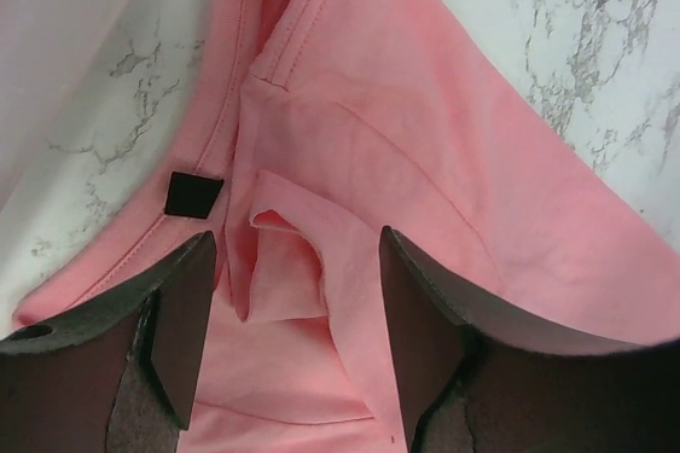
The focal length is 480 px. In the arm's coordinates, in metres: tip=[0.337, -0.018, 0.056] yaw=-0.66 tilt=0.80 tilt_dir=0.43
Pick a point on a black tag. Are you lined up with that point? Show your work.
Black tag: at (192, 195)
Going straight down, the gripper lands at: (266, 224)
Offset right in the image: about -0.023 m
Offset up in the image: about 0.010 m
Image right, in the arm's axes = (cos(yaw), sin(yaw)) = (cos(-0.66), sin(-0.66)) = (0.790, -0.613)
Image up, in the arm's axes = (-sin(yaw), cos(yaw)) = (0.613, 0.790)
Move = offset right * image right + offset up * image up = -0.023 * (0.790, -0.613) + 0.010 * (0.613, 0.790) = (-0.012, 0.022) m
New position = tip + move = (0.337, -0.018) + (-0.012, 0.022) = (0.325, 0.004) m
Distance to move = sqrt((-0.012)^2 + 0.022^2) = 0.025 m
Lined up (within 0.02 m)? 0.025 >= 0.02, so no
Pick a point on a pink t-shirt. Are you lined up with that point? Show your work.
Pink t-shirt: at (350, 115)
Going straight down, the gripper lands at: (266, 224)
Offset right in the image: about 0.043 m
Offset up in the image: about 0.037 m
Image right, in the arm's axes = (cos(yaw), sin(yaw)) = (cos(-0.66), sin(-0.66)) = (0.790, -0.613)
Image up, in the arm's axes = (-sin(yaw), cos(yaw)) = (0.613, 0.790)
Move = offset right * image right + offset up * image up = 0.043 * (0.790, -0.613) + 0.037 * (0.613, 0.790) = (0.057, 0.003) m
New position = tip + move = (0.337, -0.018) + (0.057, 0.003) = (0.394, -0.015) m
Distance to move = sqrt(0.057^2 + 0.003^2) = 0.057 m
Lined up (within 0.02 m)? 0.057 >= 0.02, so no
